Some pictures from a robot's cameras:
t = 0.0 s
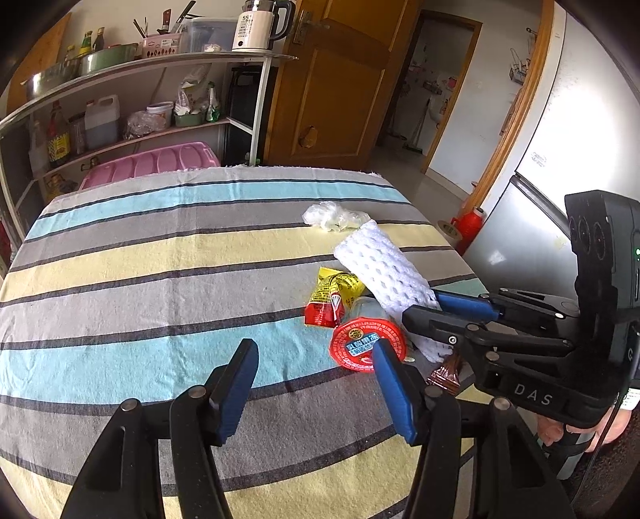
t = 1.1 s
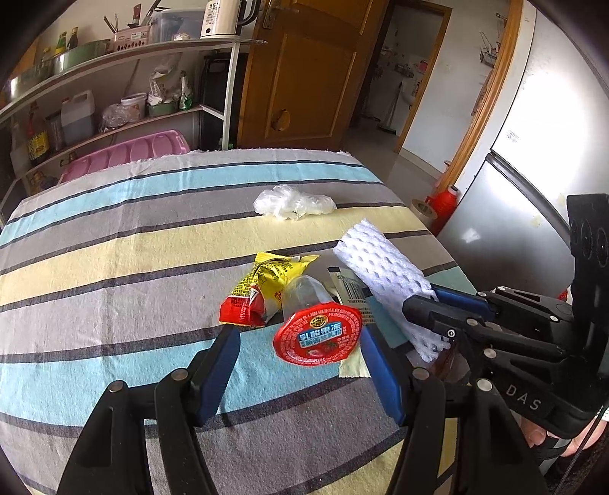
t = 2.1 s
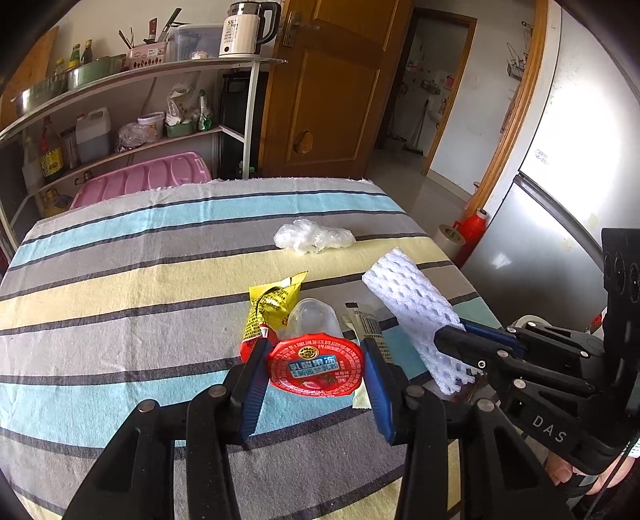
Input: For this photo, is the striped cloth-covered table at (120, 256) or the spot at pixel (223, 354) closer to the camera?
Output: spot at pixel (223, 354)
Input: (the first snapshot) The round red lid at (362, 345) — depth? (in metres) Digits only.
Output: 0.143
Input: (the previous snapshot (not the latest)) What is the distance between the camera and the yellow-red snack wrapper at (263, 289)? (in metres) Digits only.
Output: 0.134
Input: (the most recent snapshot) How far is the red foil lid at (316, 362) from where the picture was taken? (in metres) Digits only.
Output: 0.107
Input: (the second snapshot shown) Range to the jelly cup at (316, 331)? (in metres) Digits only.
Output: 0.110
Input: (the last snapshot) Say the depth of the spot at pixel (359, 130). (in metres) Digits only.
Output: 1.220
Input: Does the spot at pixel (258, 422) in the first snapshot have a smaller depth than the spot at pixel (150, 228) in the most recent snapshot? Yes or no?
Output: yes
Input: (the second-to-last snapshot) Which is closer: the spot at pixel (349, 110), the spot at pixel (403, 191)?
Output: spot at pixel (349, 110)
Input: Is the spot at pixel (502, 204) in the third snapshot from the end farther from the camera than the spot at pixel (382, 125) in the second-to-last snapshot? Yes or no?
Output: no
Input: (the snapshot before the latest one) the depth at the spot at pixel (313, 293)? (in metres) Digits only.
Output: 0.122
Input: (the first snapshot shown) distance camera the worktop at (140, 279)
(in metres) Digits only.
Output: 0.161
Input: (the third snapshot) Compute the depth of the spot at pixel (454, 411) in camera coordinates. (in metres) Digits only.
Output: 0.067
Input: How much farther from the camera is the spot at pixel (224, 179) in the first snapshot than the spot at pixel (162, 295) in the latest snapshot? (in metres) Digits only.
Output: 0.122
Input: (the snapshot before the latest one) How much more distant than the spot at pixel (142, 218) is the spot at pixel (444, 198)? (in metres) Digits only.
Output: 0.756
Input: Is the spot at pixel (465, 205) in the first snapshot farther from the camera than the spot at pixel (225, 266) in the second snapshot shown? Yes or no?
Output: yes
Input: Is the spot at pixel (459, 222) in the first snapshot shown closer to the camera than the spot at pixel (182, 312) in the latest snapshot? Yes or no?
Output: no
